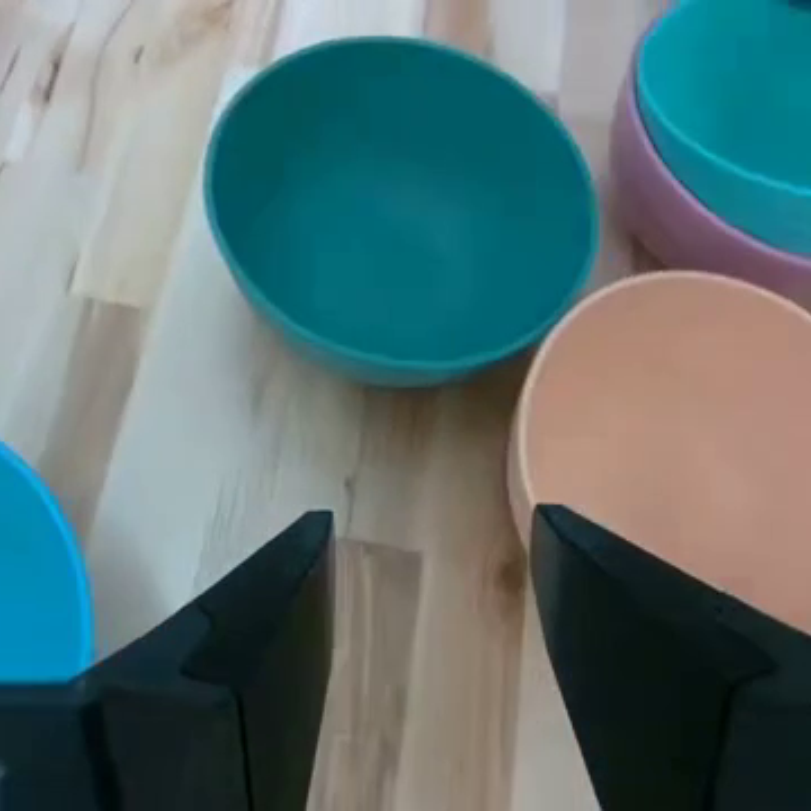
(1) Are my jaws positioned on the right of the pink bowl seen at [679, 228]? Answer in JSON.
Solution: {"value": false}
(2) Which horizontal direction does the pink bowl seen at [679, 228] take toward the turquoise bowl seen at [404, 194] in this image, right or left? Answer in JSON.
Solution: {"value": "left"}
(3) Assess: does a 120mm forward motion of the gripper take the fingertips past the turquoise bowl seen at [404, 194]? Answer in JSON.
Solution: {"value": false}
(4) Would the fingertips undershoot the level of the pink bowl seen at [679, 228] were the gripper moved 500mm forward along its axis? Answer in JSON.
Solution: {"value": false}
